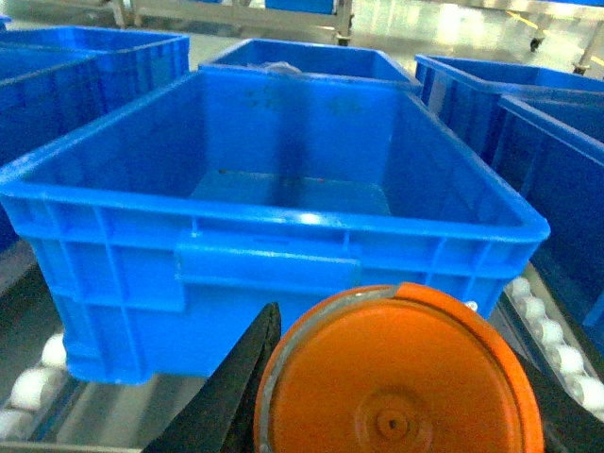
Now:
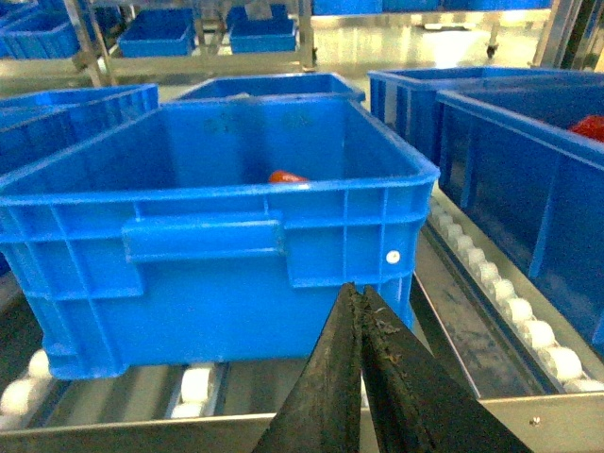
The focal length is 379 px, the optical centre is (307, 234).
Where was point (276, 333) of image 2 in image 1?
hidden
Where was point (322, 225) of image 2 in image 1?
[404, 268]
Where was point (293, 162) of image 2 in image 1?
[332, 150]
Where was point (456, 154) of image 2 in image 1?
[511, 167]
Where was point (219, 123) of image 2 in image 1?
[260, 96]
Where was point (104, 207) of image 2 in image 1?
[156, 214]
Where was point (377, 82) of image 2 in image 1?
[425, 68]
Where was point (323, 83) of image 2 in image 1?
[366, 59]
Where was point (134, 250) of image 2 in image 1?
[186, 269]
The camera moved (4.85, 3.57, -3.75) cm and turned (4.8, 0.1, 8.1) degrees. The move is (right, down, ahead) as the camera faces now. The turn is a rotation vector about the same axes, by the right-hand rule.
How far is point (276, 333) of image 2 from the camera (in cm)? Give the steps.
Same point in image 1: hidden, so can't triangulate
Depth ≈ 30.2 cm
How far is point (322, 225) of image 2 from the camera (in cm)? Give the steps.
Same point in image 1: (404, 268)
Lens distortion: small
Without the rotation = (404, 268) rotated by (-4.8, -0.1, -8.1) degrees = (410, 286)
Parallax in x = 410 - 322 = 88 px
Pixels from centre = 410 - 307 = 103 px
Depth = (focal length × move right - pixels from centre × move ahead) / parallax = (379 × 4.85 - 103 × (-3.75)) / 88 = (1838.15 - (-386.25)) / 88 = 2224.4 / 88 = 25.3 cm
